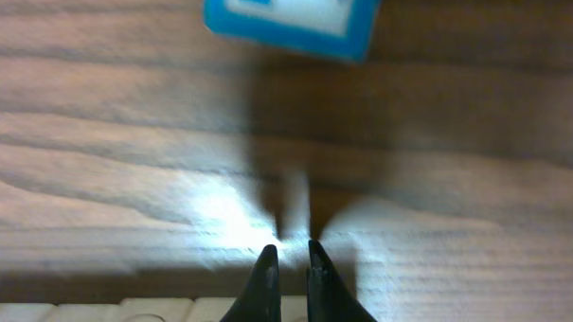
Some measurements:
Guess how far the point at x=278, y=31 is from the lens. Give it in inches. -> 2.2 in
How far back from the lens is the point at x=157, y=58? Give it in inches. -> 3.5 in
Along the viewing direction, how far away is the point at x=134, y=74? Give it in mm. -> 92 mm
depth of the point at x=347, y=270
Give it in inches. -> 4.2 in
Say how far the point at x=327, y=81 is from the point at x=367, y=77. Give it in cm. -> 1.1 cm
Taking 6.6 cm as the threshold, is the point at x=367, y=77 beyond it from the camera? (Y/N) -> Y
